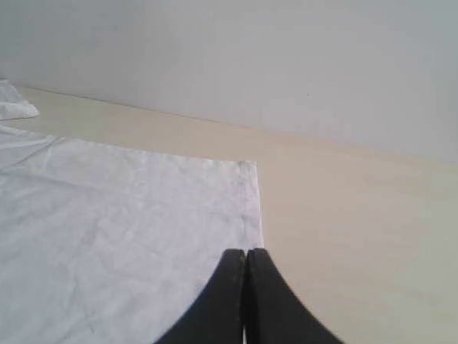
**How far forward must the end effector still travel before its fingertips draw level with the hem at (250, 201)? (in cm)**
32.2

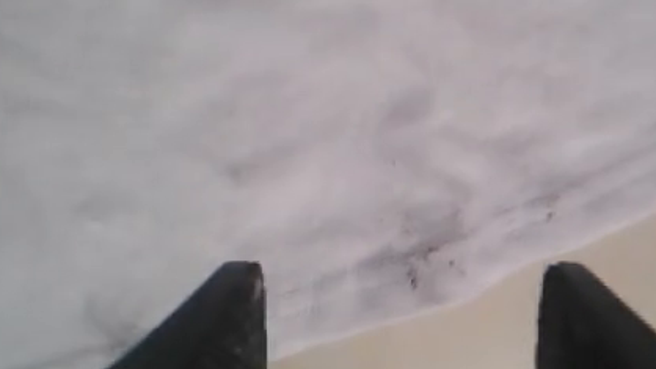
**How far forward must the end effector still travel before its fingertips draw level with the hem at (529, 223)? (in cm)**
12.9

